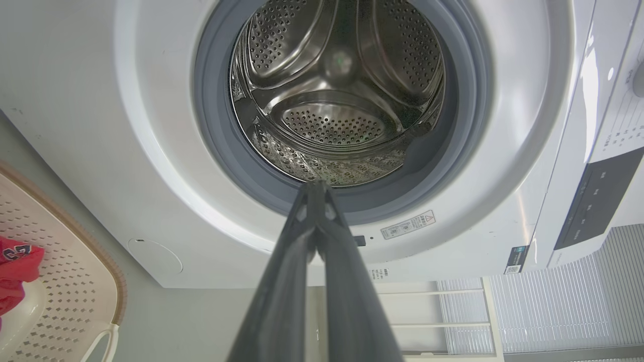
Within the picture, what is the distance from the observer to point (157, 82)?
0.300 meters

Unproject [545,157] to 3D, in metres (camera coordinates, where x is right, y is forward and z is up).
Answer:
(0.261, 0.280, 0.020)

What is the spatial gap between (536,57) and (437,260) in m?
0.296

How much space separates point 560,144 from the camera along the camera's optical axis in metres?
0.270

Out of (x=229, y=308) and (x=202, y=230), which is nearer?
(x=202, y=230)

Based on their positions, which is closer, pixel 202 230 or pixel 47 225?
pixel 47 225

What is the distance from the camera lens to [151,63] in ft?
0.941

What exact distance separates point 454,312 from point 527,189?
104.80 inches

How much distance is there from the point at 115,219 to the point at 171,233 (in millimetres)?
103

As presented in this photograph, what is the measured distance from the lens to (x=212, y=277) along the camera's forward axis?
1.621ft

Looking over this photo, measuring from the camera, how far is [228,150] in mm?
343

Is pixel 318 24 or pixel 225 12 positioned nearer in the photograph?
pixel 225 12

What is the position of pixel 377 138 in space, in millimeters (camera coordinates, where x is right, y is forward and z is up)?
(165, 727, 106)

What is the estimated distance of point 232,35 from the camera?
10.21 inches

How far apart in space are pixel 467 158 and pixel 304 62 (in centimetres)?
46.4

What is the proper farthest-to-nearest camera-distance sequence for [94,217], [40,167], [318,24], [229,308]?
[229,308] → [318,24] → [94,217] → [40,167]

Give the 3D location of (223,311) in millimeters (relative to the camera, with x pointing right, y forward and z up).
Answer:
(-301, 763, -425)

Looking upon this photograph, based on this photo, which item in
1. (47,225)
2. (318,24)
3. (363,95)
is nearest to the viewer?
(47,225)

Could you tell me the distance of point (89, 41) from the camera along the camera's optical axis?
10.24 inches

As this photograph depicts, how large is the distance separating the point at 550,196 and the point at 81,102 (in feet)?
2.002

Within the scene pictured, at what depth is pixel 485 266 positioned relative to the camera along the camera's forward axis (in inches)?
15.23

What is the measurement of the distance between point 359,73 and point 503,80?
0.410 m

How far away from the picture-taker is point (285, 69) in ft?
2.089
